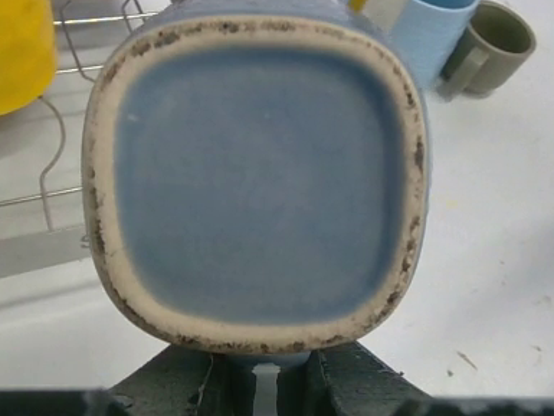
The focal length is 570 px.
Q: The surface at (29,252) and the surface at (518,45): distance?
A) 25.5 in B) 16.3 in
A: B)
Q: If I'm looking through this camera, how far away is the surface at (7,374)?
A) 17.1 in B) 28.1 in C) 10.5 in
A: C)
Q: the depth at the surface at (282,256)?
A) 15.2 in B) 5.2 in C) 8.9 in D) 3.0 in
A: D)
